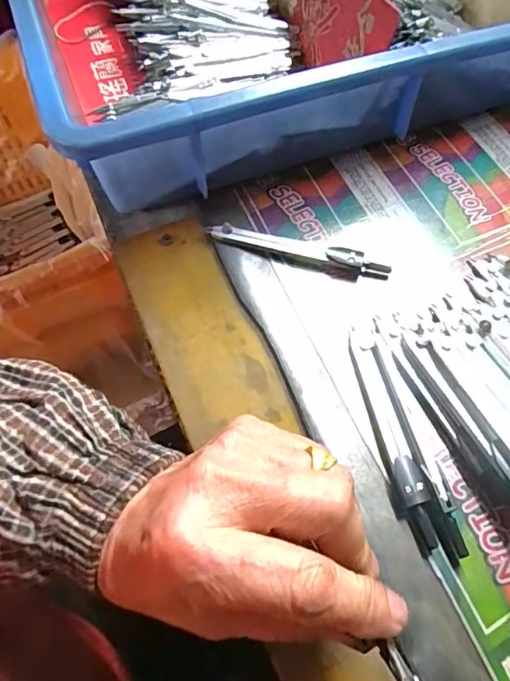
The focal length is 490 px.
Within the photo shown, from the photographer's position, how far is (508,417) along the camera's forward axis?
0.231m

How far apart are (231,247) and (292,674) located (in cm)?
21.5

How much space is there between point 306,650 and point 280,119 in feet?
0.875

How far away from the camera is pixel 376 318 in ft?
0.920

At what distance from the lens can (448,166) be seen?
1.095ft

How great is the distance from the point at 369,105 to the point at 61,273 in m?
0.304

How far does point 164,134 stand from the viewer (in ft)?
0.831

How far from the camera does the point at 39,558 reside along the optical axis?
0.221 meters

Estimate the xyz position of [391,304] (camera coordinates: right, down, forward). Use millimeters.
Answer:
(83, -22, 288)

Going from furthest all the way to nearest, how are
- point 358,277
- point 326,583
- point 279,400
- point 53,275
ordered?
point 53,275 → point 358,277 → point 279,400 → point 326,583

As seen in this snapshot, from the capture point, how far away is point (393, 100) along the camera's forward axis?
30.3 cm

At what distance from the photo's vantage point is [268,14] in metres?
0.373

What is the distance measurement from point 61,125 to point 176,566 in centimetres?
20.8

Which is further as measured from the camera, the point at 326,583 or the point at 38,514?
the point at 38,514

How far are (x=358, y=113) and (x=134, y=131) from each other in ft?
0.483

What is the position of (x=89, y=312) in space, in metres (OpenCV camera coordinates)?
(-0.170, -0.032, 0.539)

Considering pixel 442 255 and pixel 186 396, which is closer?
pixel 186 396

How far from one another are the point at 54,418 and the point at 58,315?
1.049 feet

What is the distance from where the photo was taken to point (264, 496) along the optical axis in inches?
6.83

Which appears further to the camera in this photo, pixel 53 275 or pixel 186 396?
pixel 53 275

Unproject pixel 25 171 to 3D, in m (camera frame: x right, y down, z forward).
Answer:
(-0.331, -0.249, 0.740)

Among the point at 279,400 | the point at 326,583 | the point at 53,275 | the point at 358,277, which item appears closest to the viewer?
the point at 326,583

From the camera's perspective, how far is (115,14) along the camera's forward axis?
367mm
